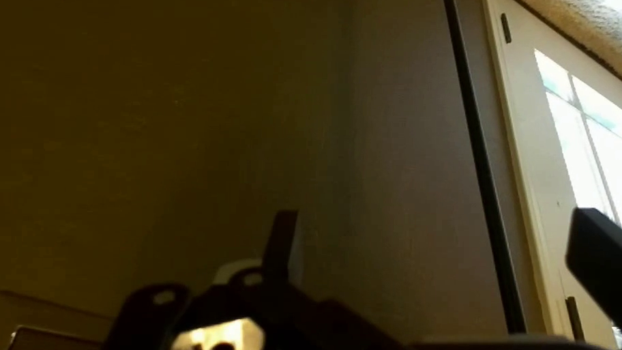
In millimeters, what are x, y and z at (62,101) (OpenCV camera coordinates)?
(-230, -69, 480)

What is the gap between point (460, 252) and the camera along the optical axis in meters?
0.68

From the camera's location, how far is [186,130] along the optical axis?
53.6 centimetres

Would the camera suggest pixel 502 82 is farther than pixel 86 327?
Yes

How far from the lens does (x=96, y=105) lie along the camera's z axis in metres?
0.49

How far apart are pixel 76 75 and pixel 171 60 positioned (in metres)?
0.10

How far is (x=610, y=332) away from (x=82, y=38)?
33.11 inches

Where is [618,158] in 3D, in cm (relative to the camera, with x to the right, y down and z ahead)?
(75.5, -4.0, 118.2)

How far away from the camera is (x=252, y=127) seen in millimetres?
582

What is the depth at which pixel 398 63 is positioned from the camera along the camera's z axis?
79.3 cm

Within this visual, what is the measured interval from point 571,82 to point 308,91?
0.85 meters

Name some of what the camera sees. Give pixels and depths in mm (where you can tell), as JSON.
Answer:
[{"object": "lamp", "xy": [475, 131]}, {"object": "brown wall", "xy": [140, 110], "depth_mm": 518}]

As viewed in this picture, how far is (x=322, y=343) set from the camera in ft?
0.28

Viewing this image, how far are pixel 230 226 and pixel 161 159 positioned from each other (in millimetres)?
95

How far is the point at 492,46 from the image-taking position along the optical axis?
3.290 ft

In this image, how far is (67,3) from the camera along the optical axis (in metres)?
0.53

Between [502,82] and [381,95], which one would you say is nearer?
[381,95]

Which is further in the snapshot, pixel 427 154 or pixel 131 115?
pixel 427 154
